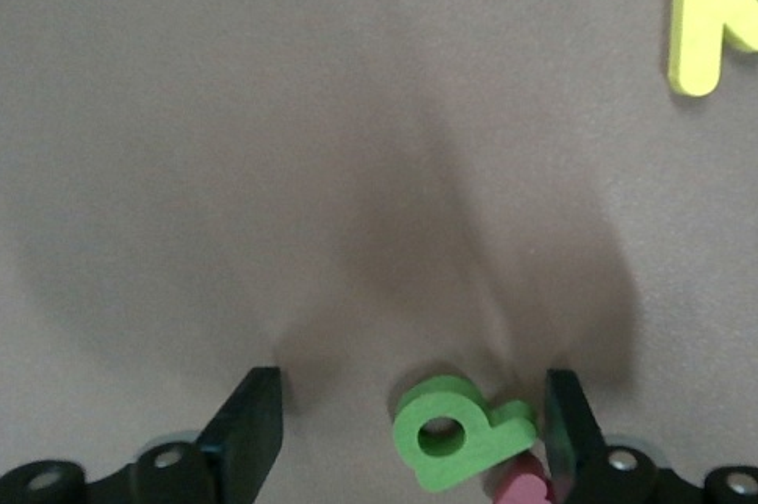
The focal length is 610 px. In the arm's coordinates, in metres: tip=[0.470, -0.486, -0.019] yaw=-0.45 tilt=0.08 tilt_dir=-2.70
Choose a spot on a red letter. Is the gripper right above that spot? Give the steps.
Red letter: pixel (517, 493)
Going straight down, the gripper lands at: (411, 416)
Gap right in the picture ≈ 0.028 m
Gap up in the picture ≈ -0.009 m
Picture right, in the arm's axes = (cos(yaw), sin(yaw)) = (cos(-0.45), sin(-0.45)) = (0.900, -0.435)
Picture up, in the arm's axes = (-sin(yaw), cos(yaw)) = (0.435, 0.900)
Move = gap right × picture right + gap up × picture up = 0.028 × (0.900, -0.435) + (-0.009) × (0.435, 0.900) = (0.021, -0.020) m
Goal = tip + move = (0.470, -0.486) + (0.021, -0.020) = (0.491, -0.506) m
Distance to move = √(0.021² + (-0.020)²) = 0.029 m
Lined up (within 0.02 m)? 0.029 ≥ 0.02, so no
